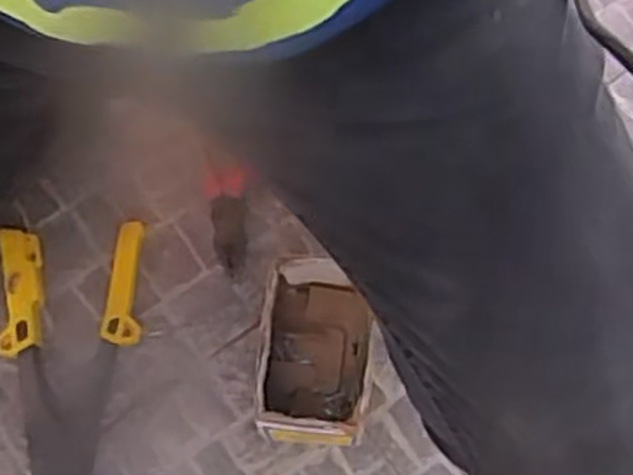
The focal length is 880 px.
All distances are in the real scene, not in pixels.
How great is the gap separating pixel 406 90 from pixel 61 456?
433 millimetres

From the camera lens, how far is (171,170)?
0.796 m

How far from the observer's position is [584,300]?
42.3 cm

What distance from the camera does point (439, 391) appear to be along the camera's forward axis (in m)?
0.474

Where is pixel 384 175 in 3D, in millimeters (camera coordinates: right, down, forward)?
(36, -31, 470)

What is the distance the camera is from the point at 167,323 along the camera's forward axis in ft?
2.463

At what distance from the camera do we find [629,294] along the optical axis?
433 millimetres

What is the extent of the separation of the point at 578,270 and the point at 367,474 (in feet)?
1.122

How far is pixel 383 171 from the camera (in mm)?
471

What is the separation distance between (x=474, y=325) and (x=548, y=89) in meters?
0.123

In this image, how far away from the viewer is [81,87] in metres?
0.808

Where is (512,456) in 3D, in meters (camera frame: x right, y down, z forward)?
(0.103, 0.116, 0.452)

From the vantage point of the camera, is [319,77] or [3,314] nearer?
[319,77]

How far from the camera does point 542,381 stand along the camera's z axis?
0.429 m

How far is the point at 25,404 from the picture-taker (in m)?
0.714

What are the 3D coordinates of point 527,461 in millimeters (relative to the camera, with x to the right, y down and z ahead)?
(110, 117, 446)

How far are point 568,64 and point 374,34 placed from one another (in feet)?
0.332

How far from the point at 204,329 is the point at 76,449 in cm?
14.4

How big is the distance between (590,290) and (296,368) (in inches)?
13.15
